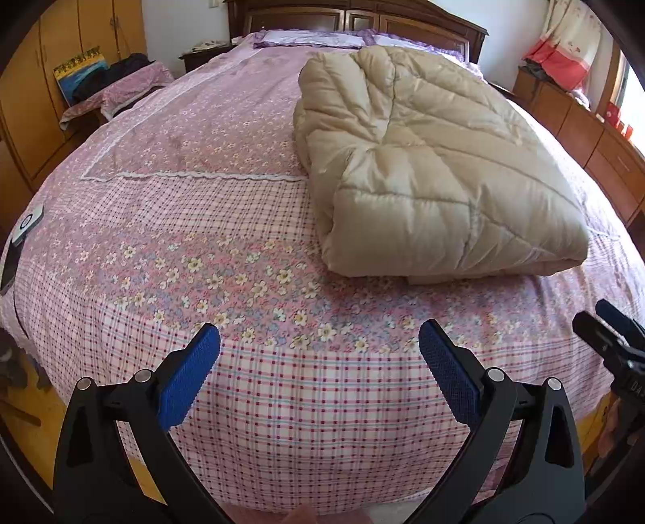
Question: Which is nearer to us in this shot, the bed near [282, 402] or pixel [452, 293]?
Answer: That would be the bed near [282, 402].

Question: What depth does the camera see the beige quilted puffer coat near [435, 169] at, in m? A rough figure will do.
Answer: The camera is 0.12 m from the beige quilted puffer coat near [435, 169].

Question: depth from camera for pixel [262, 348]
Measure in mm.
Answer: It's 135 mm away.

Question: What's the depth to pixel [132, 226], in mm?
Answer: Looks like 171 mm.

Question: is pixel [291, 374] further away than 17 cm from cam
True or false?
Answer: false

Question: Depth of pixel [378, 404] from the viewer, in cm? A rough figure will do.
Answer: Roughly 12 cm.

